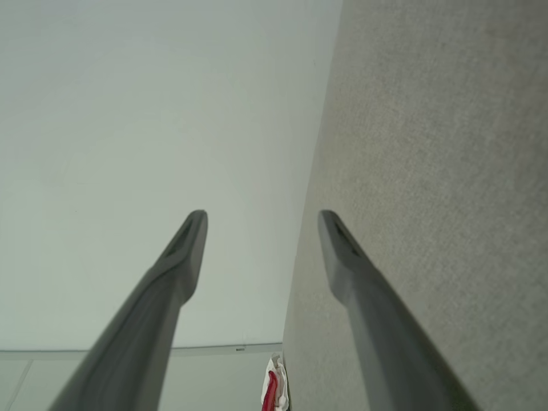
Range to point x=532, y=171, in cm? 10.9 cm.
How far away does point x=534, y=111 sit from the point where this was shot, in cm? 10.7 cm.
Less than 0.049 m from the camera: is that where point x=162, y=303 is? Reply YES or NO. NO.
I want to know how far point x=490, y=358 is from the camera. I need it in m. 0.129 m.
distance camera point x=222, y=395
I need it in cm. 95.6 cm.
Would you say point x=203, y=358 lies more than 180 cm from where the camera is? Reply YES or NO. NO.
